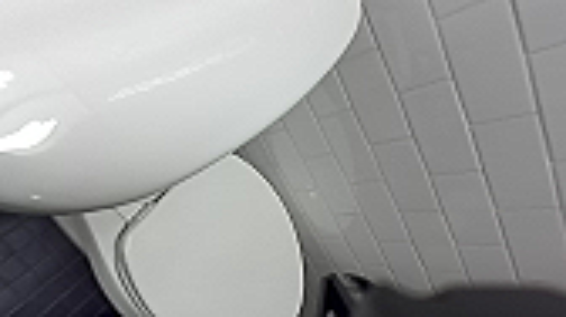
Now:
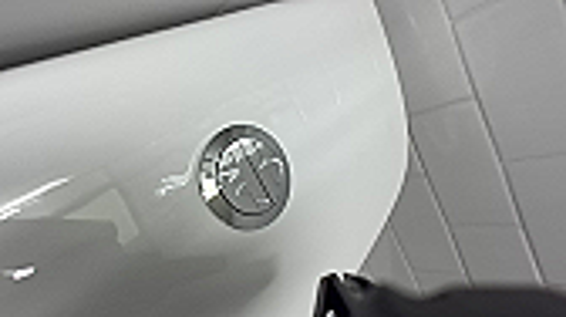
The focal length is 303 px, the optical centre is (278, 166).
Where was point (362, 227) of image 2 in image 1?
[325, 46]
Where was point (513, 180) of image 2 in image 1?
[445, 36]
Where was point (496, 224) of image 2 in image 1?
[434, 82]
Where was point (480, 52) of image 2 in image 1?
out of view
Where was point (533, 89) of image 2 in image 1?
out of view
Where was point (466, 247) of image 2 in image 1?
[412, 111]
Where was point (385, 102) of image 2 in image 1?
out of view
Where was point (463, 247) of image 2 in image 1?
[410, 112]
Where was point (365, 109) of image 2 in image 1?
out of view
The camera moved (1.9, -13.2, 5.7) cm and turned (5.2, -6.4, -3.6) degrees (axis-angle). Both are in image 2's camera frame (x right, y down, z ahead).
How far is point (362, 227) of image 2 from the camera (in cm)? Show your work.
Match in image 1: (325, 46)
Lens distortion: small
Without the rotation = (325, 46) rotated by (-5.2, 6.4, 3.6) degrees = (365, 78)
Parallax in y = 78 - 227 = -149 px
Pixels from centre = 78 - 166 = -88 px
Depth = (focal length × move down - pixels from centre × move ahead) / parallax = (303 × (-13.2) - (-88) × 5.7) / (-149) = (-3999.6 - (-501.6)) / (-149) = -3498 / (-149) = 23.5 cm
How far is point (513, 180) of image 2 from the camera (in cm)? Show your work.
Match in image 1: (445, 36)
Lens distortion: small
Without the rotation = (445, 36) rotated by (-5.2, 6.4, 3.6) degrees = (493, 71)
Parallax in y = 71 - 180 = -109 px
Pixels from centre = 71 - 166 = -95 px
Depth = (focal length × move down - pixels from centre × move ahead) / parallax = (303 × (-13.2) - (-95) × 5.7) / (-109) = (-3999.6 - (-541.5)) / (-109) = -3458.1 / (-109) = 31.7 cm
